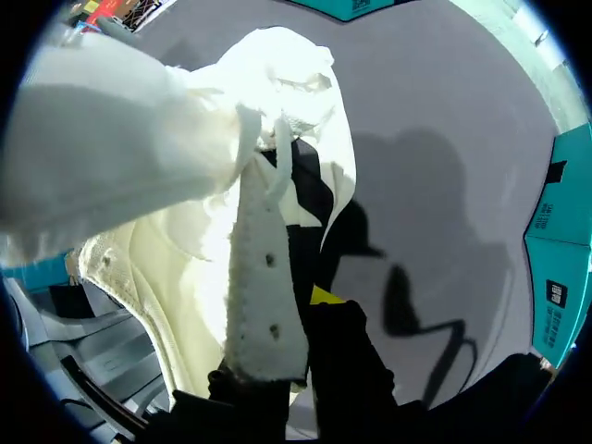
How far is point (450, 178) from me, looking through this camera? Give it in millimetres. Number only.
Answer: 163
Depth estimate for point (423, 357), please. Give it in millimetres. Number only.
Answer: 166
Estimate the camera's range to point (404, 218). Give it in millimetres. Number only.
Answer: 176
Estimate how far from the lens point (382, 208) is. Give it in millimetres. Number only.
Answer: 180
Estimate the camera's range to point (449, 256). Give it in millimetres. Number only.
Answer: 164
